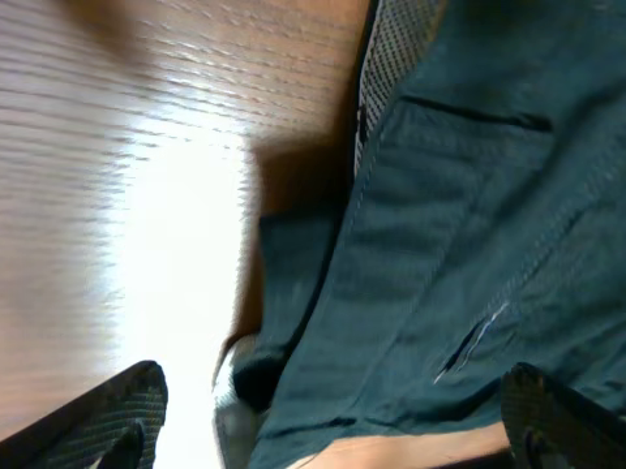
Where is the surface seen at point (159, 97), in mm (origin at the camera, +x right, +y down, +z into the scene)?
(-43, -38, 121)

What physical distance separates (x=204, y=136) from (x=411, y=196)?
0.07 metres

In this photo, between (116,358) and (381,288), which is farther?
(116,358)

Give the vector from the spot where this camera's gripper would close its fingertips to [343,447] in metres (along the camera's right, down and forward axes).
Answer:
(0.018, 0.121, 0.210)

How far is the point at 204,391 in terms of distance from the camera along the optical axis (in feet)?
0.72

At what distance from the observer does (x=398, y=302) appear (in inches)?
5.92

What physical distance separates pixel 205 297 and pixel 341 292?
0.06 m

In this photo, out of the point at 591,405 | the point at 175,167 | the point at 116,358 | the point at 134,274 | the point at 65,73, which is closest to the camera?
the point at 591,405

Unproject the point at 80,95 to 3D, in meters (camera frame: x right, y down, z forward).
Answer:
(-0.061, -0.037, 0.115)

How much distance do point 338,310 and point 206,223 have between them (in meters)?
0.06

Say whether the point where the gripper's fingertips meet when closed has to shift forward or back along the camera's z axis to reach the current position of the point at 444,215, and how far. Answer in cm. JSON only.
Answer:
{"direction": "forward", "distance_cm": 4.5}

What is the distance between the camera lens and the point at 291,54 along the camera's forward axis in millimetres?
122

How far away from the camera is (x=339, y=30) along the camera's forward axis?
0.12 metres

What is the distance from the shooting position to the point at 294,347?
157 mm

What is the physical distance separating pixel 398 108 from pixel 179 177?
0.07 m

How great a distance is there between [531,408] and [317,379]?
0.10 m

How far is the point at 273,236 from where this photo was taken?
0.14 m

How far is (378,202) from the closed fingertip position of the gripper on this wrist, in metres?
0.06

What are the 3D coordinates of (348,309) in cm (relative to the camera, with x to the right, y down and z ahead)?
(1.3, 2.6, 14.8)

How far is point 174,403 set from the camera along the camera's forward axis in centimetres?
22.0

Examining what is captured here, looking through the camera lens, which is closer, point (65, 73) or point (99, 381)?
point (65, 73)

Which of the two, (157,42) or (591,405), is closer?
(591,405)

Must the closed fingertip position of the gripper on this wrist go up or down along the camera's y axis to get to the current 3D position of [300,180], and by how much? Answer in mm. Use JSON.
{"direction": "up", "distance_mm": 53}

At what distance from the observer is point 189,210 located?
148mm

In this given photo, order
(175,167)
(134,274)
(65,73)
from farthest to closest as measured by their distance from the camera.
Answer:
(134,274) > (175,167) > (65,73)

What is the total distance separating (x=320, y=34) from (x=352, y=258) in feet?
0.23

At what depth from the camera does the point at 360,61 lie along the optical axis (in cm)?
12.9
